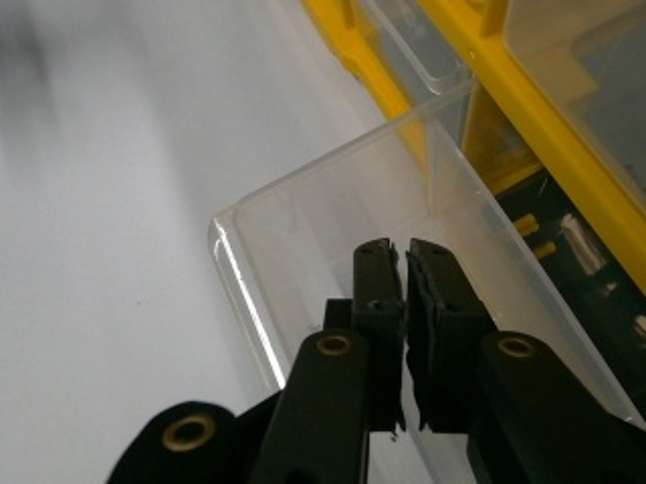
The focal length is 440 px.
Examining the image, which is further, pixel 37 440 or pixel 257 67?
pixel 257 67

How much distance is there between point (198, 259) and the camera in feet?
0.799

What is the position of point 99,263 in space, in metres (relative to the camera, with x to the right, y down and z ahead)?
(-0.125, 0.012, 0.256)

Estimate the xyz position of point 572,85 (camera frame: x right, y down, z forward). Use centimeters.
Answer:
(5.9, -3.7, 10.0)

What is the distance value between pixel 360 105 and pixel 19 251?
219 millimetres

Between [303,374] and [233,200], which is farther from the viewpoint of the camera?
[233,200]

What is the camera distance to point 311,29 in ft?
0.936

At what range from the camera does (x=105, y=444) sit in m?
0.219

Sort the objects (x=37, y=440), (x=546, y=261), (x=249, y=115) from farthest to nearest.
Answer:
1. (x=249, y=115)
2. (x=37, y=440)
3. (x=546, y=261)

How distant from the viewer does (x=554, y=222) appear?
0.197m

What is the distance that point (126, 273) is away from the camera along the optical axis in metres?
0.250

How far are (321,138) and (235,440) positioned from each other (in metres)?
0.216

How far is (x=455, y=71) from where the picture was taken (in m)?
0.132

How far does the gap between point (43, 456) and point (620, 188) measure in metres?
0.269

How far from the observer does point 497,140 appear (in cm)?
16.6

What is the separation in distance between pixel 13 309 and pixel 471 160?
0.258 m

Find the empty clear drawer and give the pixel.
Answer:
[332,202]

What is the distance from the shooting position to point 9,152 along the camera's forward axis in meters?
0.299
